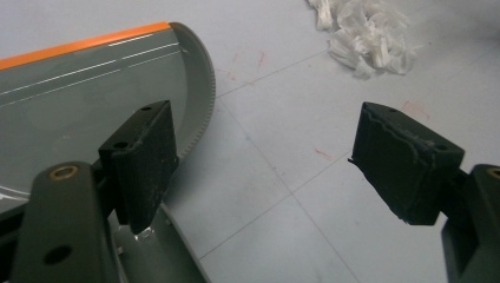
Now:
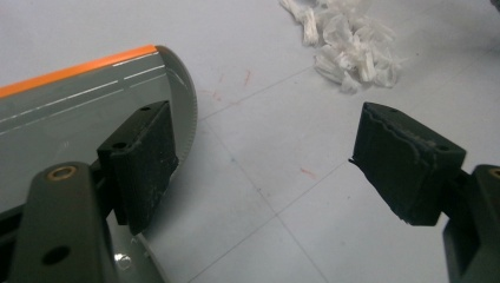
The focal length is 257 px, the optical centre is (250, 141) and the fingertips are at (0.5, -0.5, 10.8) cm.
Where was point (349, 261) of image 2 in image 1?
[363, 240]
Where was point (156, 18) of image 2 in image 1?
out of view
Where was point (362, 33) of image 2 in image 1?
[377, 19]
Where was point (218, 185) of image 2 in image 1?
[233, 163]
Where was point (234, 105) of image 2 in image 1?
[248, 85]
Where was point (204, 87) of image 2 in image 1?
[218, 66]
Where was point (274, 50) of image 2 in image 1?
[288, 33]
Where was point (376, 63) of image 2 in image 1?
[390, 49]
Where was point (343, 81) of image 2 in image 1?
[357, 66]
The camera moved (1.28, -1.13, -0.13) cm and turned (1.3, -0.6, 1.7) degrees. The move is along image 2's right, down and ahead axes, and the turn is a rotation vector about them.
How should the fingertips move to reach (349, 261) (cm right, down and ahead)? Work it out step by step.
Same point in image 1: (363, 240)
Lens distortion: small
Corrected for the turn = (363, 240) rotated by (-1.3, 0.6, -1.7) degrees = (370, 244)
Disparity in x = 370 - 349 = 21 px
Pixels from centre = 370 - 250 = 120 px
Depth = (focal length * move right - pixels from centre * move ahead) / disparity = (257 * 1.28 - 120 * (-0.13)) / 21 = (328.96 - (-15.6)) / 21 = 344.56 / 21 = 16.4 cm
Right of the camera = (x - centre x) * depth / focal length = (349 - 250) * 16.4 / 257 = 6.3 cm
Down from the camera = (y - centre y) * depth / focal length = (261 - 141) * 16.4 / 257 = 7.7 cm
Offset = (right, down, depth) - fingertips = (6.3, 7.7, 16.4) - (0.5, -0.5, 10.8) = (5.8, 8.2, 5.6) cm
Between the fingers? no
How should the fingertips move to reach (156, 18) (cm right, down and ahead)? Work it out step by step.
Same point in image 1: out of view, so can't triangulate
Depth by eye ~ 25.4 cm
Right of the camera ~ -9.4 cm
Down from the camera ~ -12.3 cm
Offset = (right, down, depth) - fingertips = (-9.4, -12.3, 25.4) - (0.5, -0.5, 10.8) = (-9.9, -11.8, 14.6) cm
Between the fingers? no
